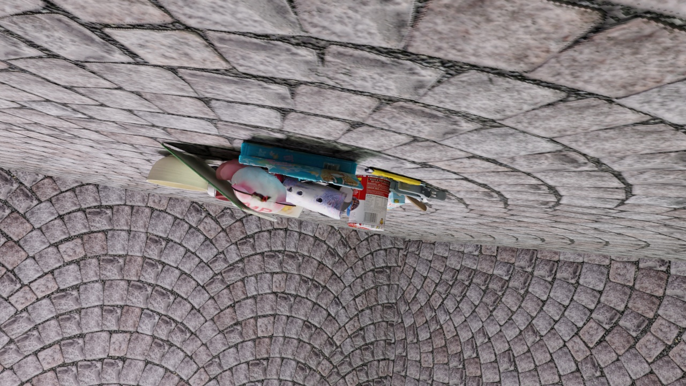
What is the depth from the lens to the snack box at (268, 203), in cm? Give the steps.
Edges: (231, 185), (300, 214)
Physical size across the view: about 19.6 cm
Size in pixels = sqrt((300 - 231)^2 + (214 - 185)^2) = 75 px
Focal length: about 490 px
Depth = focal length * physical size / size in pixels = 490 * 19.6 / 75 = 128.1 cm
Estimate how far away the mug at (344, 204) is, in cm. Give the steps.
Edges: (327, 185), (339, 217)
Physical size across the view: about 9.4 cm
Size in pixels = sqrt((339 - 327)^2 + (217 - 185)^2) = 34 px
Depth = focal length * physical size / size in pixels = 490 * 9.4 / 34 = 135.5 cm
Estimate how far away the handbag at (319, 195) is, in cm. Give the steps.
Edges: (282, 183), (348, 206)
Physical size across the view: about 16.9 cm
Size in pixels = sqrt((348 - 282)^2 + (206 - 183)^2) = 70 px
Depth = focal length * physical size / size in pixels = 490 * 16.9 / 70 = 118.3 cm
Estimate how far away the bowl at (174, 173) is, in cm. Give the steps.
Edges: (149, 172), (209, 186)
Physical size across the view: about 15.5 cm
Size in pixels = sqrt((209 - 149)^2 + (186 - 172)^2) = 62 px
Depth = focal length * physical size / size in pixels = 490 * 15.5 / 62 = 122.5 cm
